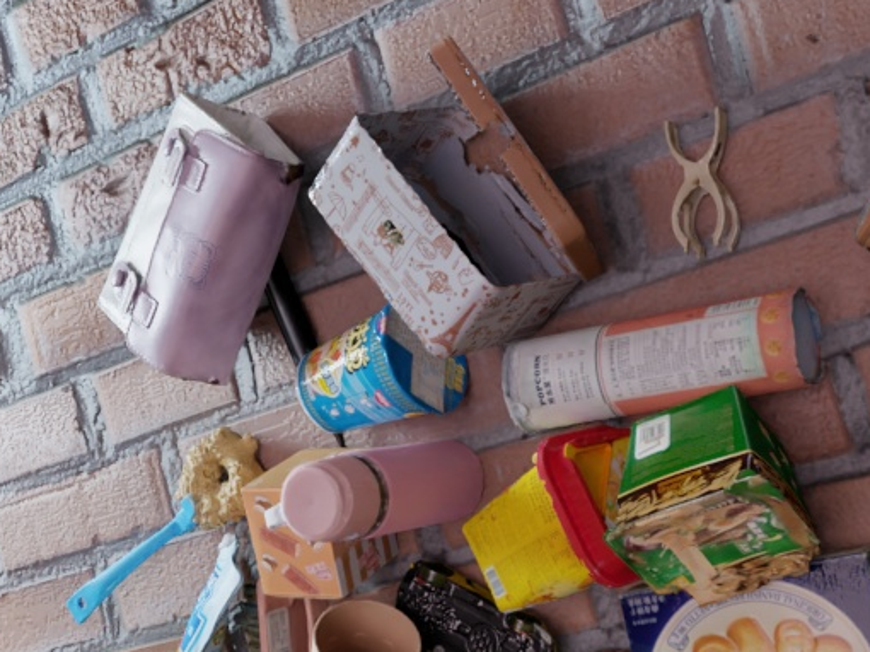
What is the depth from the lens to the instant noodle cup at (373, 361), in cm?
122.7
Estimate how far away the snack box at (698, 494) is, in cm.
105.7
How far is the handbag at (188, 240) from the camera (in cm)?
127.6
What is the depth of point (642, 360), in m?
1.069
